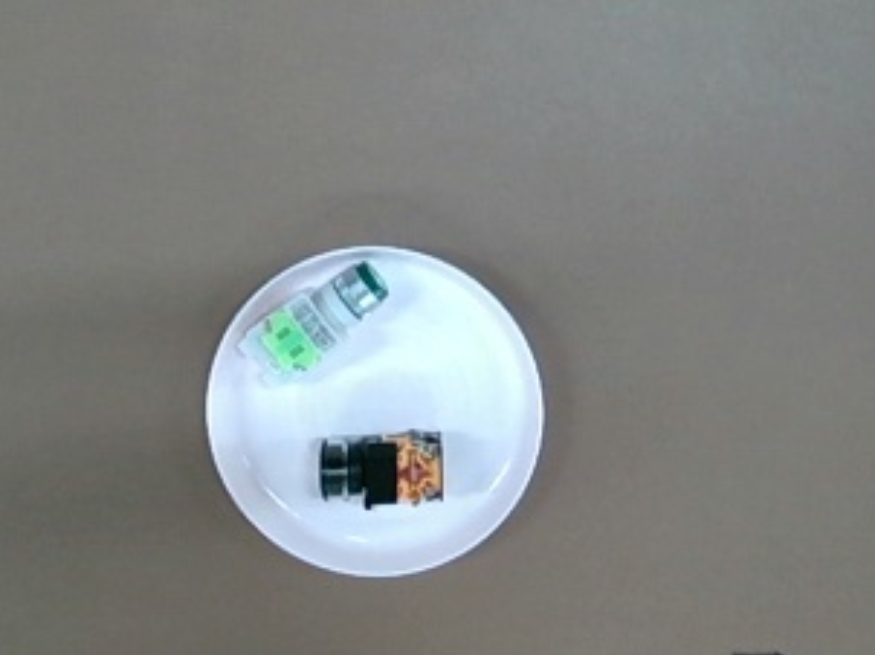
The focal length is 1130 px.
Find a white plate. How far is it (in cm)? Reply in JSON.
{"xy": [482, 355], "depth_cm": 62.1}
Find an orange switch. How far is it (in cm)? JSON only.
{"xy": [383, 470], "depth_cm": 60.2}
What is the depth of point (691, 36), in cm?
60.3
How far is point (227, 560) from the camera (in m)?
0.640
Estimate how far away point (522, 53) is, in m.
0.605
